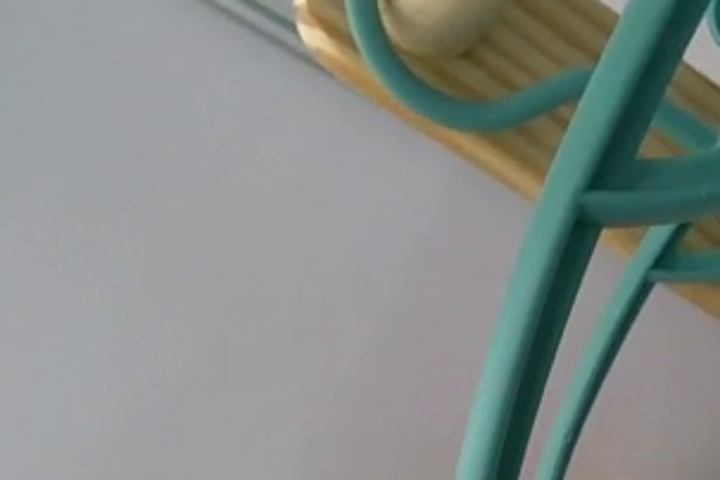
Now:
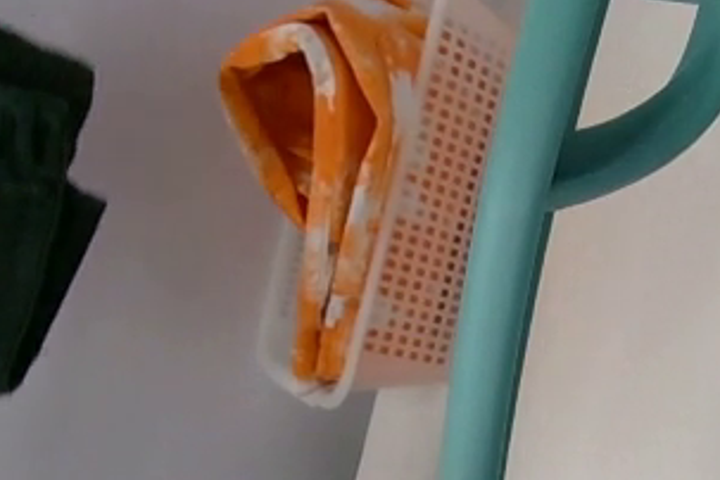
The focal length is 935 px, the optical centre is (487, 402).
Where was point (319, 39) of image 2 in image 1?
out of view
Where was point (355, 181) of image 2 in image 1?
out of view
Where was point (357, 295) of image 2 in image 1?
out of view
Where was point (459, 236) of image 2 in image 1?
out of view
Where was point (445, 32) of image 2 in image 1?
out of view
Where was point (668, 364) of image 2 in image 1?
out of view
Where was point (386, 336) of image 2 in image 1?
out of view
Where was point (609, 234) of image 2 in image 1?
out of view
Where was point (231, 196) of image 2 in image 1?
out of view
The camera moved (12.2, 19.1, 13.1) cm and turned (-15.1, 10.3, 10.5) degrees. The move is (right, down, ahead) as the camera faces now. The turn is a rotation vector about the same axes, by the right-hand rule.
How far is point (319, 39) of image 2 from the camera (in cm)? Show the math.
Same point in image 1: out of view, so can't triangulate
Depth by eye ~ 58.0 cm
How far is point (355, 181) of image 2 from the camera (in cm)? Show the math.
Same point in image 1: out of view, so can't triangulate
Depth by eye ~ 62.1 cm
